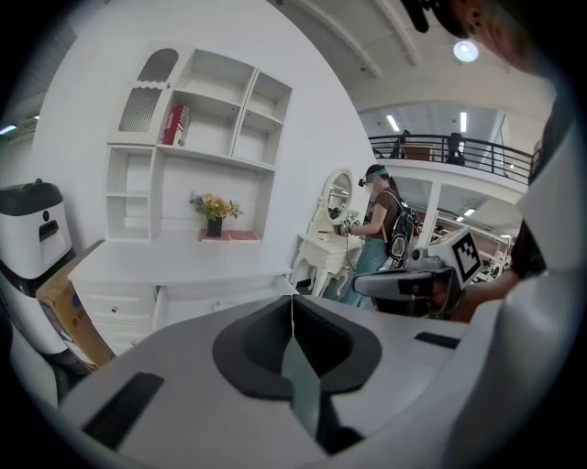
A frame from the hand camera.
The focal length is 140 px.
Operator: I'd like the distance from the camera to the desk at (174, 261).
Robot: Looking through the camera, the desk at (174, 261) is about 0.5 meters away.
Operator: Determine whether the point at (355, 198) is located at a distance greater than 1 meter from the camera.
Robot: yes
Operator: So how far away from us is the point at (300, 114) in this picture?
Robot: From the viewpoint of this photo, the point at (300, 114) is 1.0 meters away.
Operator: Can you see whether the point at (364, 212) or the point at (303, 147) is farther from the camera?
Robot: Of the point at (364, 212) and the point at (303, 147), the more distant from the viewpoint is the point at (364, 212).
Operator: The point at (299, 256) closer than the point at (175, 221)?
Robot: no
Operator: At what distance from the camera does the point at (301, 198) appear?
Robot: Relative to the camera, the point at (301, 198) sits at a depth of 1.3 meters.
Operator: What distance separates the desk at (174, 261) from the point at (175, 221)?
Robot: Measured point to point, the desk at (174, 261) and the point at (175, 221) are 0.4 meters apart.
